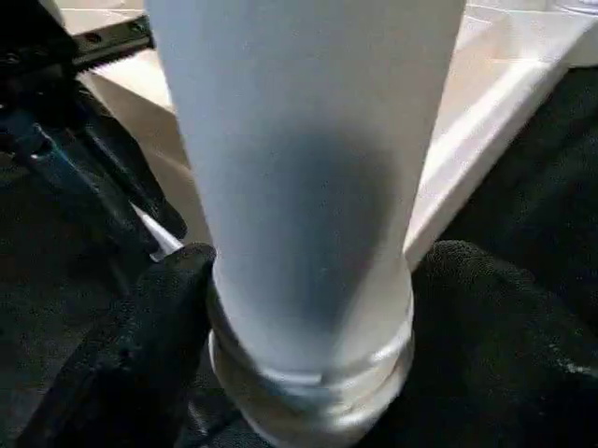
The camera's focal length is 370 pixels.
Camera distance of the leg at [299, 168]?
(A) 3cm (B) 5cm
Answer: B
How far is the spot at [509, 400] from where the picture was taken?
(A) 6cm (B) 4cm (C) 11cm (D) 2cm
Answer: A
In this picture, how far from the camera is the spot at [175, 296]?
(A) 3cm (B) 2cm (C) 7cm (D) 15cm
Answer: C
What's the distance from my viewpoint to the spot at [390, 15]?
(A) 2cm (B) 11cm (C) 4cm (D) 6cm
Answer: C
